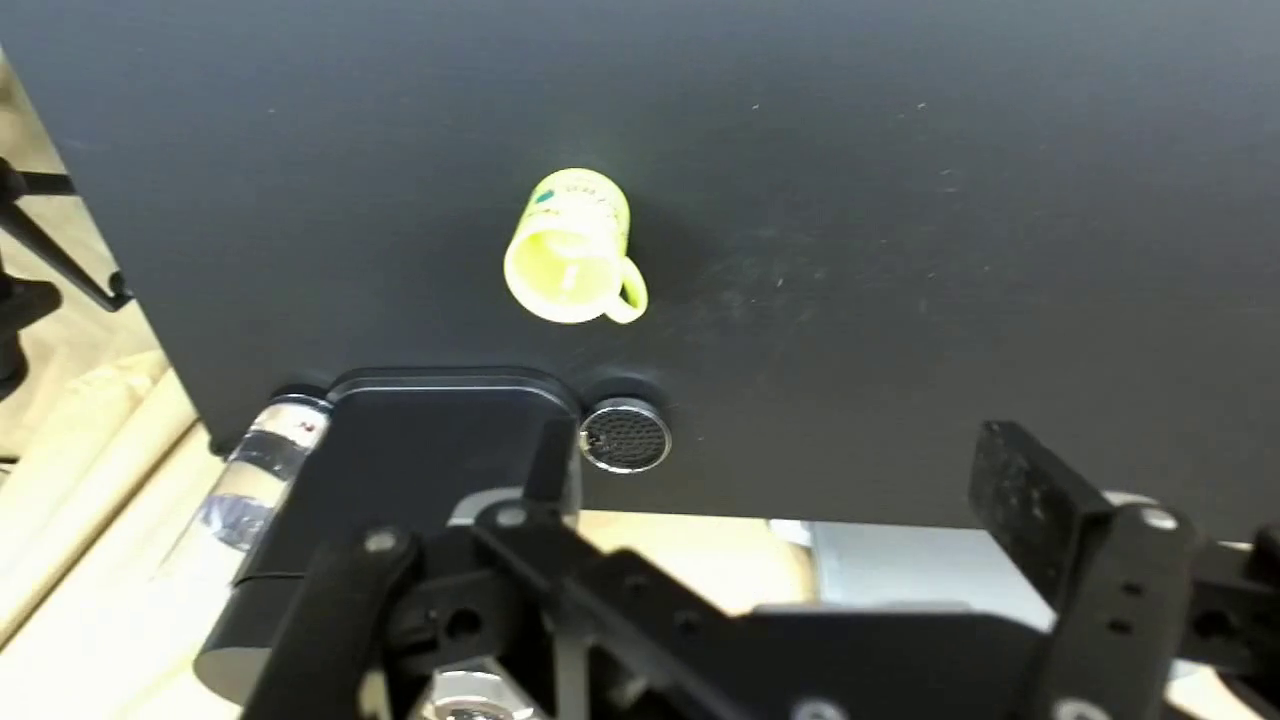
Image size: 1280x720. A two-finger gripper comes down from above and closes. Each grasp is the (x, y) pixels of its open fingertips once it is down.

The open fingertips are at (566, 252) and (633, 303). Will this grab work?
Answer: Yes

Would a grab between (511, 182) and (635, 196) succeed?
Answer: No

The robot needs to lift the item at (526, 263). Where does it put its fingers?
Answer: [[510, 236], [629, 249]]

